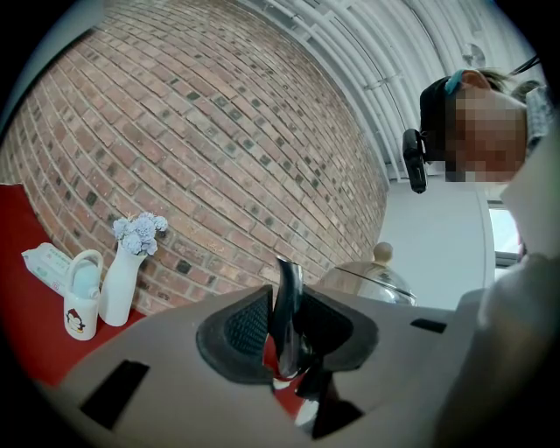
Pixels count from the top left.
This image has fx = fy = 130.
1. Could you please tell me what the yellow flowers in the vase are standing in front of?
The flowers are actually pale blue, and they stand in front of a brick wall.
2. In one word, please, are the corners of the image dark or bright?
Dark
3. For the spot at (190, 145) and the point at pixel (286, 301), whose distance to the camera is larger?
the spot at (190, 145)
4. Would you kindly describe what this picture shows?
A tilted wide-angle view from a gripper shows a red surface with a white vase of flowers, a small white basket-like container and a packet by a brick wall, with a silvery domed object and a person wearing a head-mounted device to the right.
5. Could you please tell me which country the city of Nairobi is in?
Kenya
